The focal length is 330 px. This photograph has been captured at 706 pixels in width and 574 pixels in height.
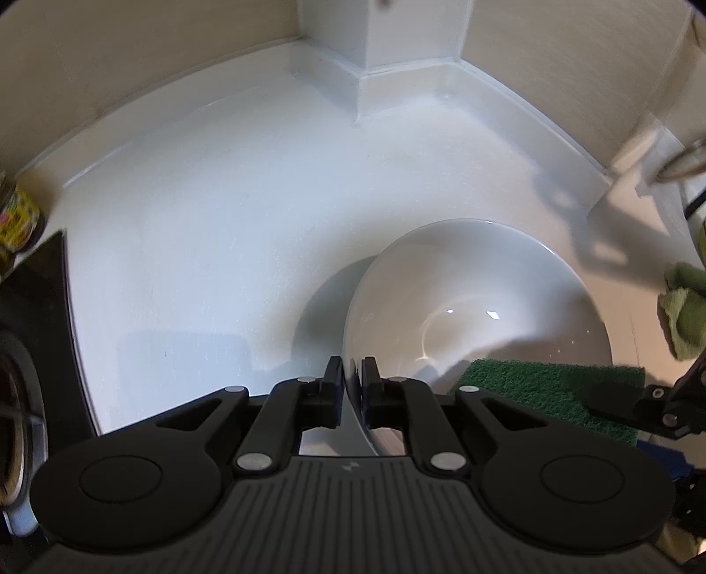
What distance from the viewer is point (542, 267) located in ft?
0.56

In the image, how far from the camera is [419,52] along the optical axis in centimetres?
30.5

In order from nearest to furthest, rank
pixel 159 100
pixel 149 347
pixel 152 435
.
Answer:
pixel 152 435
pixel 149 347
pixel 159 100

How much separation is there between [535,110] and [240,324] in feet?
1.20

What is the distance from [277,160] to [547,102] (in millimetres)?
296

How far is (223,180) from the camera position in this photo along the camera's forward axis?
11.34 inches

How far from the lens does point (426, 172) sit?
0.999 feet

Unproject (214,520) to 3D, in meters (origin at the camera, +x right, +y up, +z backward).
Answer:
(-0.024, -0.041, -0.044)

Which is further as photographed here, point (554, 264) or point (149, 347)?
point (149, 347)

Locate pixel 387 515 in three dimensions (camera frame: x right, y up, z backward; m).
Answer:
(0.006, -0.037, -0.045)

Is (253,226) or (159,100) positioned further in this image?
(159,100)

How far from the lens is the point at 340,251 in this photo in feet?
0.84

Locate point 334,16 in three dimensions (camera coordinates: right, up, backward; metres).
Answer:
(-0.021, 0.304, -0.277)

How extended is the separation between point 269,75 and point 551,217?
15.43 inches

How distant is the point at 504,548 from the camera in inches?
1.38

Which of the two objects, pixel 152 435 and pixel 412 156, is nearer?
pixel 152 435

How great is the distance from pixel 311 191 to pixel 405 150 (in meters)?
0.11

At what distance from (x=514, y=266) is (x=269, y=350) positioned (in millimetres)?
168

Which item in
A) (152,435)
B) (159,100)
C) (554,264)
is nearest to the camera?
(152,435)

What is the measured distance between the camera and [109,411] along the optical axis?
0.18 m

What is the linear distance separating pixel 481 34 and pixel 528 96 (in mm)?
97

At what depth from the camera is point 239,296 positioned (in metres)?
0.23

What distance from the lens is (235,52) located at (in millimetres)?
323
